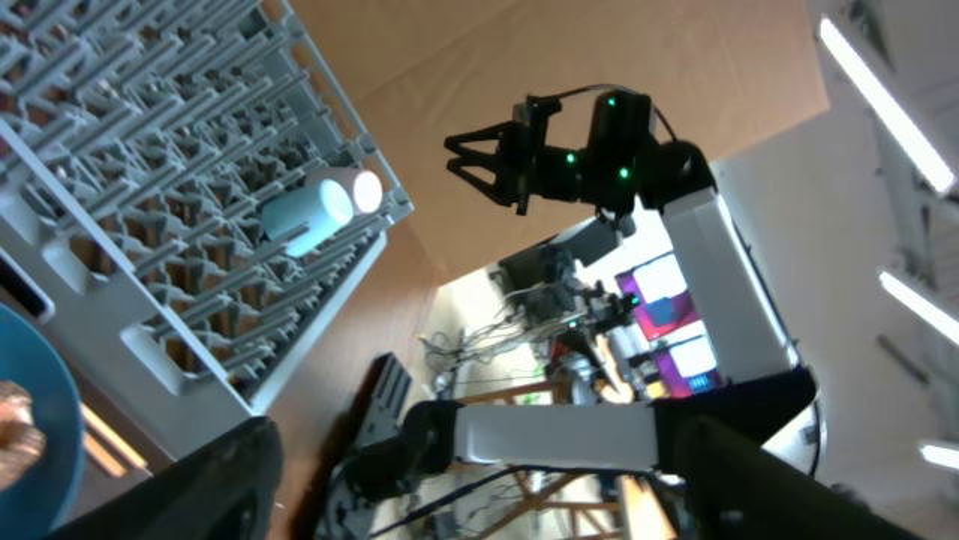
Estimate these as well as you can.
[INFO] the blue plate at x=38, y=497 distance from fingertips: 33.4 cm
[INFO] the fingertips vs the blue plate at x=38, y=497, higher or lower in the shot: higher
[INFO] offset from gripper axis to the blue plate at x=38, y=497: left by 25.9 cm, down by 17.0 cm
